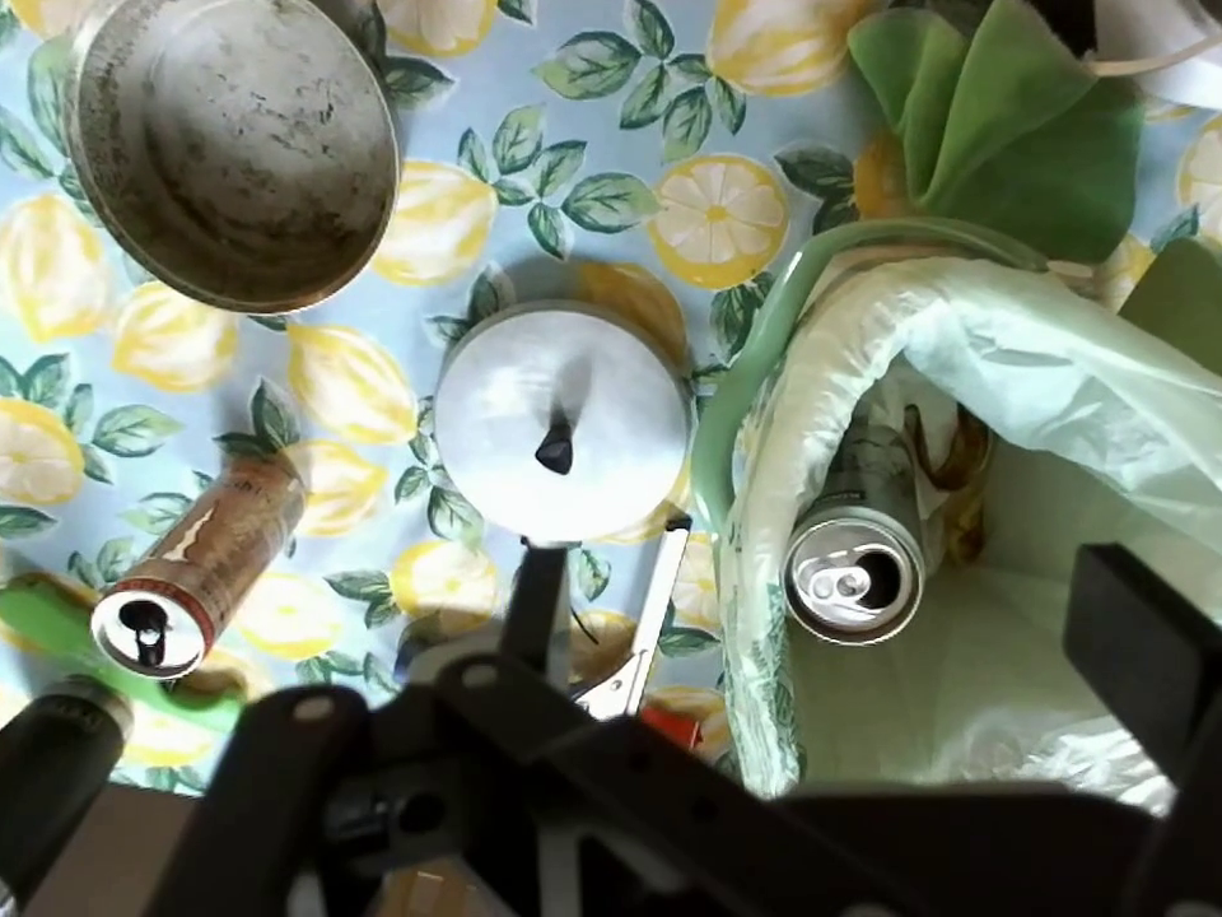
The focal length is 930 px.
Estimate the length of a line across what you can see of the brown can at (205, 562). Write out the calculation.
Actual size ≈ 17.1 cm
Edge pixels: (123, 666), (300, 444)
Size in pixels = √((300 − 123)² + (666 − 444)²) = 284 px
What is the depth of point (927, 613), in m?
0.525
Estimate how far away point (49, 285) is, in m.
0.549
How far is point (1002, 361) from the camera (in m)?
0.344
